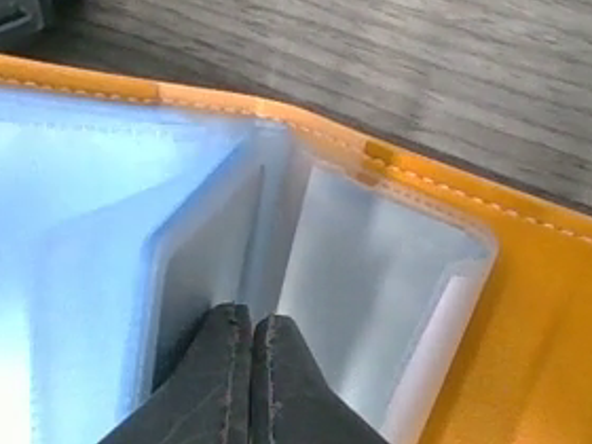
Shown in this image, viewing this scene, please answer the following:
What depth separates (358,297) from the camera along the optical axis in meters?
0.16

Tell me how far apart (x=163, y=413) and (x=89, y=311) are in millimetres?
36

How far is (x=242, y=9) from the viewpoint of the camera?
17.2 cm

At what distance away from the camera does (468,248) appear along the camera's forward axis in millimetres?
149

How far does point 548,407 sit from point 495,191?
3.5 centimetres

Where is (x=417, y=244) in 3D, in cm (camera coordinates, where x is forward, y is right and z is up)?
(15.3, 2.0, -0.4)

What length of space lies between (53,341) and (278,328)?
3.3 centimetres

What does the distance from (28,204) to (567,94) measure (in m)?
0.08

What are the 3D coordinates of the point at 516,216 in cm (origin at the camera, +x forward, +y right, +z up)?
(14.6, 3.5, 0.1)

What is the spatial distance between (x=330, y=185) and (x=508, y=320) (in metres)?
0.04

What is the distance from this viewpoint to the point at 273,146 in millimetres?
155

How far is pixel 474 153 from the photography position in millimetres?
152

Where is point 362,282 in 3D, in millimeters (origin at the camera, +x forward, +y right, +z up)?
(157, 11, -10)

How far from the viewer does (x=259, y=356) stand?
0.12 m

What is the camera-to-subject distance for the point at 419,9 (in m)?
0.15

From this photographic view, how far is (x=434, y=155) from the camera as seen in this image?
0.512 ft

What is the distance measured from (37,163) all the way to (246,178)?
0.03m

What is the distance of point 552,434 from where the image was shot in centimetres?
14.7
